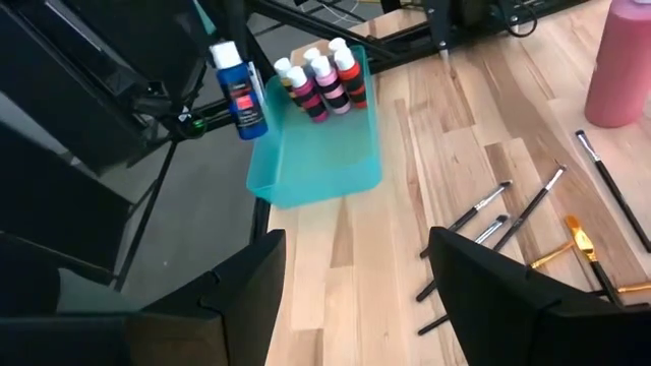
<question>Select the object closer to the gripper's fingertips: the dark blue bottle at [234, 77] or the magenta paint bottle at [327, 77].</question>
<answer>the dark blue bottle</answer>
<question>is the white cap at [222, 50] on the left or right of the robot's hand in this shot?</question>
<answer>left</answer>
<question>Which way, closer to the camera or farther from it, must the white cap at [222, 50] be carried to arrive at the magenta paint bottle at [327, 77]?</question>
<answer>farther</answer>
